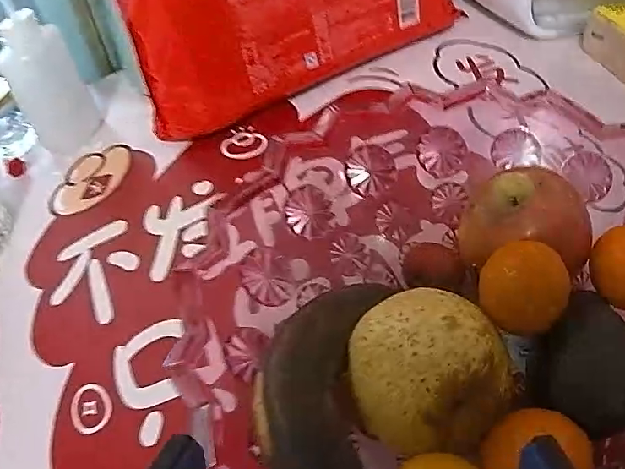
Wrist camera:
> Would cropping away the right half of this picture keep the speckled pear in view?
no
> Suppose a pointer is wrongly resting on the speckled pear instead of the apple. To fix it, should it slide right or left in the picture?
right
> Measuring sideways from the apple, which edge of the frame, left or right, could a ruler reach in the shortest distance?
right
> Which of the blackened banana or the apple sits with a smaller gap to the image's lower border?
the blackened banana
